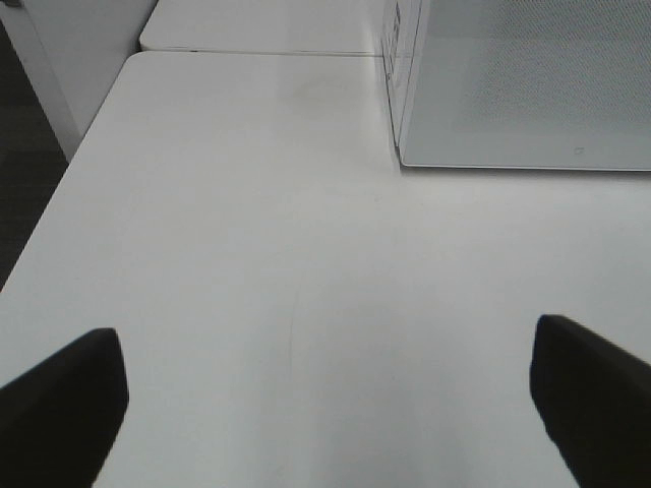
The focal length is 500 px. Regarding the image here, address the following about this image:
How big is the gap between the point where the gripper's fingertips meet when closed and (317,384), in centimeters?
27.4

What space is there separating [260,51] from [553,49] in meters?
0.414

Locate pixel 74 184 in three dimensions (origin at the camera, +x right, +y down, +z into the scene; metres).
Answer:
(-0.260, -0.039, 0.528)

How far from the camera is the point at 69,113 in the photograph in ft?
1.837

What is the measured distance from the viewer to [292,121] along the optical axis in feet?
1.985

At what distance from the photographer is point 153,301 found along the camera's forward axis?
1.408ft

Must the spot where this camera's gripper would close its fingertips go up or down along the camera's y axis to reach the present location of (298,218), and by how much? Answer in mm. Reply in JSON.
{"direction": "up", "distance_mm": 35}

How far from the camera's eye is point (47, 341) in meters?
0.402

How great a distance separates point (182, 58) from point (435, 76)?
402 mm

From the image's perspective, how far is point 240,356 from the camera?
1.294ft

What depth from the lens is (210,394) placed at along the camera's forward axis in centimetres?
37.3

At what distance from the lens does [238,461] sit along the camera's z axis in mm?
342

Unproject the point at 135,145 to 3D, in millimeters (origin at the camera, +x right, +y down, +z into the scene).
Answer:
(-213, -86, 572)

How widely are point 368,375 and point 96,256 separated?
0.269 meters

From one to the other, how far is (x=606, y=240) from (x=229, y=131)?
41.4 cm

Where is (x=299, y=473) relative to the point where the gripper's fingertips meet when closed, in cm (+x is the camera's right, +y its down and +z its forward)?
(-1.6, 13.6, 21.6)

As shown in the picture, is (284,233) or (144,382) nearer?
(144,382)

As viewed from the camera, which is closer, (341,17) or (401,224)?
(401,224)

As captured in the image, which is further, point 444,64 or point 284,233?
point 284,233

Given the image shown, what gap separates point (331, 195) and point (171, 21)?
17.62 inches

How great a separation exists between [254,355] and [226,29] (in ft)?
1.788

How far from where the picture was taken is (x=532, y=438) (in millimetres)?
355

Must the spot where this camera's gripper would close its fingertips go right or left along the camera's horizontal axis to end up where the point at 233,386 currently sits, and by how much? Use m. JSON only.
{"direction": "left", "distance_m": 0.067}

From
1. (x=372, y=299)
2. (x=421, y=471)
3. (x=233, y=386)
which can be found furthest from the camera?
(x=372, y=299)

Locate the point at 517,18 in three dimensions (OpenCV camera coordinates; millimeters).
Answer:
(158, -165, 413)

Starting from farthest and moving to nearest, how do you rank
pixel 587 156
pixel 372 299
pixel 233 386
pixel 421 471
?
pixel 587 156 > pixel 372 299 > pixel 233 386 > pixel 421 471

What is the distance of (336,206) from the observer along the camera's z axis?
508 mm
